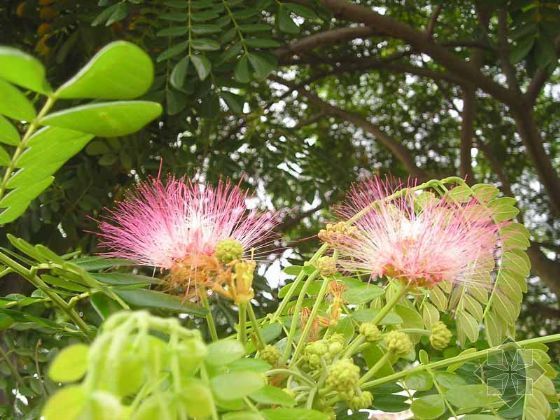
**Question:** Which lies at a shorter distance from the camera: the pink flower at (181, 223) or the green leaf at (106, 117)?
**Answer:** the green leaf

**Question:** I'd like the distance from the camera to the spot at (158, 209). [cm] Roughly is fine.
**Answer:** 45 cm

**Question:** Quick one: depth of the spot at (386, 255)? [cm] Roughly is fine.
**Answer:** 44 cm

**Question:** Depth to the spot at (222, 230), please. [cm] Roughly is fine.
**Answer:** 44 cm

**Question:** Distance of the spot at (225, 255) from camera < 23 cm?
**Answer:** no

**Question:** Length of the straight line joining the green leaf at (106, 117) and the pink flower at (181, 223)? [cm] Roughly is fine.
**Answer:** 10 cm

